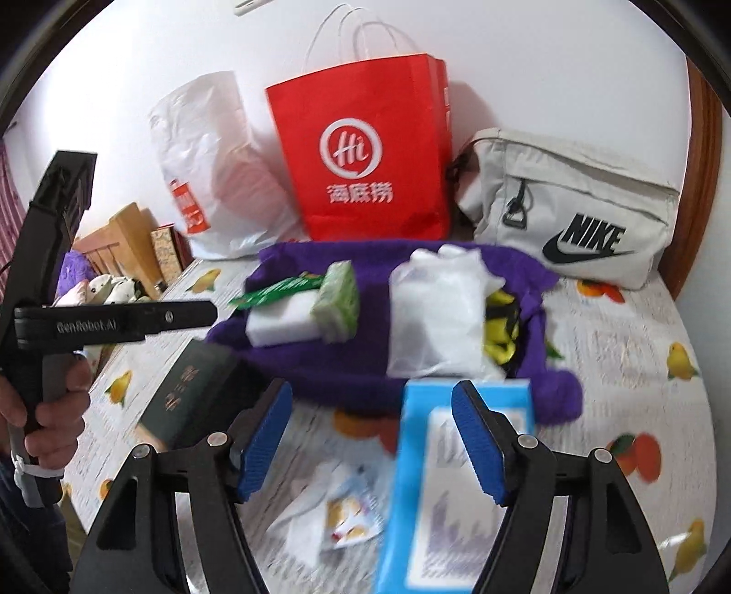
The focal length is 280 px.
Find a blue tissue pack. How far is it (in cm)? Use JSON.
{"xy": [440, 535], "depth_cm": 11.4}
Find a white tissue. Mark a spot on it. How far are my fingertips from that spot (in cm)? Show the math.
Where the fingertips would meet: pixel (373, 388), depth ≈ 12.9 cm
White tissue: pixel (285, 320), depth ≈ 28.4 cm
Forward = object depth - fingertip depth = 28.4 - 12.9 = 15.5 cm
Right of the fingertips ≈ -9.0 cm
Down from the fingertips ≈ -2.7 cm
Total distance = √(forward² + right² + down²) = √(15.5² + (-9.0)² + (-2.7)²) = 18.1 cm
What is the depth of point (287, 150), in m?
0.352
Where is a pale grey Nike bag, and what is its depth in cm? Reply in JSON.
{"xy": [585, 209], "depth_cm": 25.1}
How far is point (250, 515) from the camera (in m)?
0.175
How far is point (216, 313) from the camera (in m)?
0.171
